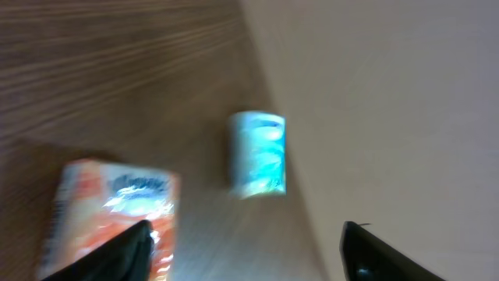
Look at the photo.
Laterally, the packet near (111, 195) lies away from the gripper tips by 7cm to the left.
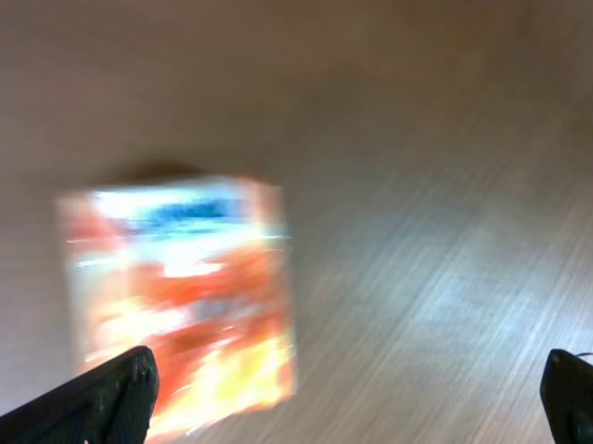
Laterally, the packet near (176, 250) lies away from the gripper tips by 6cm to the left.
